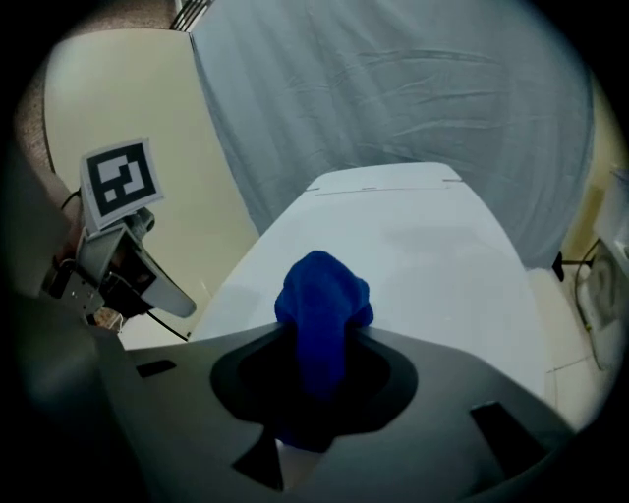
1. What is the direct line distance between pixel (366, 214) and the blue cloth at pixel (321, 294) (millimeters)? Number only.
182
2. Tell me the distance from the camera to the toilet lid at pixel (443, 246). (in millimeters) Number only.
144
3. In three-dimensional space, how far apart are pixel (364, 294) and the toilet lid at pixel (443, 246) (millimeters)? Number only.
128
